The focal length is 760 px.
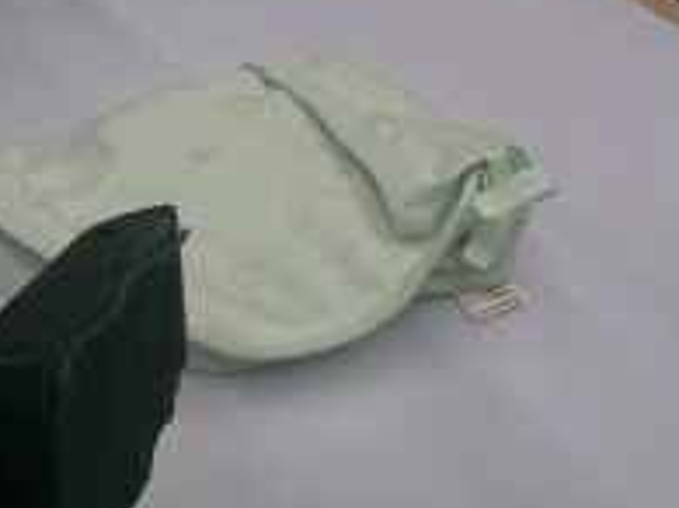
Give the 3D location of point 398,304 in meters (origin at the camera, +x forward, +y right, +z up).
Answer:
(0.191, 0.015, -0.012)

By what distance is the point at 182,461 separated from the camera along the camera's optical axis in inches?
6.63

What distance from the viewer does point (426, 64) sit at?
0.31 m

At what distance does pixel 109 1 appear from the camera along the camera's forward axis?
29.3 cm

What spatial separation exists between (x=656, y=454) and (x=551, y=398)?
0.03 metres

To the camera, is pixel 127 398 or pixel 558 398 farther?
pixel 558 398

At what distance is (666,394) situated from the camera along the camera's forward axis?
21.0 centimetres

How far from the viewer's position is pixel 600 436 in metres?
0.20

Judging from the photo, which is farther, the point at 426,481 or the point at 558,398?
the point at 558,398

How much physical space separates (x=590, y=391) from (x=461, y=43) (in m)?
0.18

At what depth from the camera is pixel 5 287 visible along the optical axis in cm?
19.1

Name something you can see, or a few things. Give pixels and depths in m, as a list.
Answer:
- cloth [259,203]: 0.208 m

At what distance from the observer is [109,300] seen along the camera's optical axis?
0.08 metres

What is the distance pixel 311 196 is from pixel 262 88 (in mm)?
55

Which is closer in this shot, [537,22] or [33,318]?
[33,318]

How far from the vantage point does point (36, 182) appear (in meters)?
0.20

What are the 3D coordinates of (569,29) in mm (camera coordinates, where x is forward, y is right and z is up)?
(370, 117, 114)

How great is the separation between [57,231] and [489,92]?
0.19 metres
